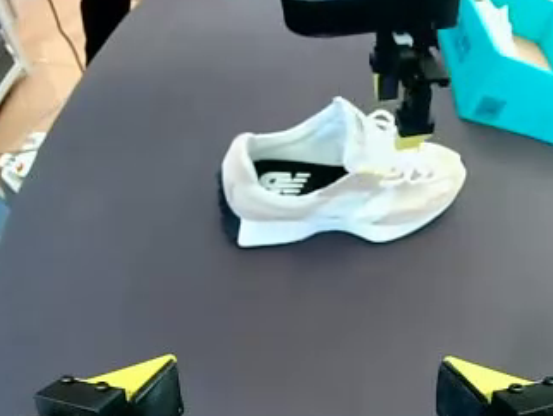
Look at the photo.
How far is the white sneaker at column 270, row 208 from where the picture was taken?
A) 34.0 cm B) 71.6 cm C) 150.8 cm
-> A
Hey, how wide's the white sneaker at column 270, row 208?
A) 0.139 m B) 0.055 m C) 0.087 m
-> A
